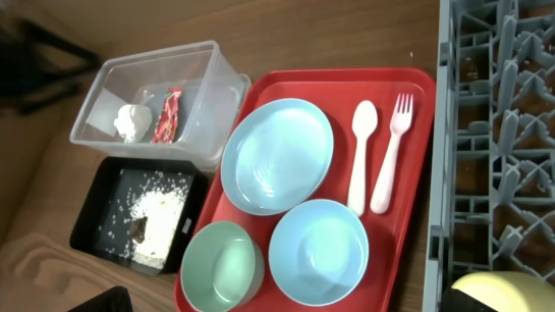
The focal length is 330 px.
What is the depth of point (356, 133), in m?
0.439
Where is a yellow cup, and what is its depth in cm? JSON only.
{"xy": [517, 305], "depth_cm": 21.9}
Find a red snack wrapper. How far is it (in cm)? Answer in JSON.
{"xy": [169, 115], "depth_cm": 63.6}
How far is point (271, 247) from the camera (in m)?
0.394
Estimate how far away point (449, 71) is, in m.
0.329
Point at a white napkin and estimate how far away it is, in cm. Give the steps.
Location: (129, 120)
Endpoints: (117, 116), (147, 129)
Size in pixels = sqrt((147 - 117)**2 + (129 - 116)**2) = 33 px
True size ~ 6.3 cm
Distance = focal length * true size / size in pixels = 330 * 6.3 / 33 = 63.0 cm
